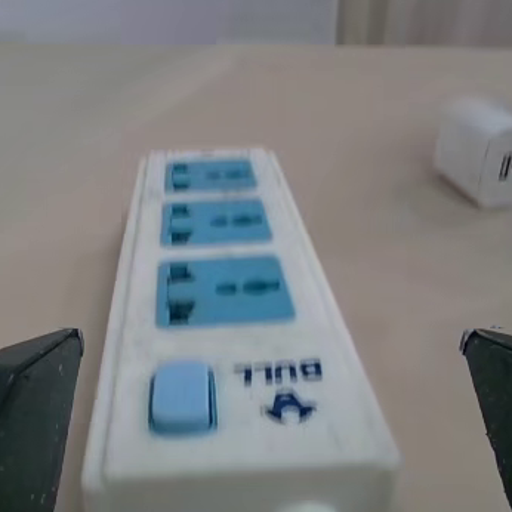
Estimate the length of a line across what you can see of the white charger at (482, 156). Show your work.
Actual size: about 4.3 cm
Endpoints: (471, 199), (497, 105)
Apparent size = sqrt((497 - 471)^2 + (199 - 105)^2) = 98 px
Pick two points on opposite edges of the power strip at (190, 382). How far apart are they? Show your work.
Actual size: about 5.8 cm
Endpoints: (92, 417), (344, 329)
Apparent size = sqrt((344 - 92)^2 + (417 - 329)^2) = 267 px
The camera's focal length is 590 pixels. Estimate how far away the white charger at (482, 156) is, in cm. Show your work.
Depth = focal length * actual size / apparent size = 590 * 4.3 / 98 = 25.9 cm
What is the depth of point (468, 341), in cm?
10.2
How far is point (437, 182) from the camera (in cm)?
28.4
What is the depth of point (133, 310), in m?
0.141
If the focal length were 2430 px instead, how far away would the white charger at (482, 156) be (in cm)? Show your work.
Depth = focal length * actual size / apparent size = 2430 * 4.3 / 98 = 106.6 cm
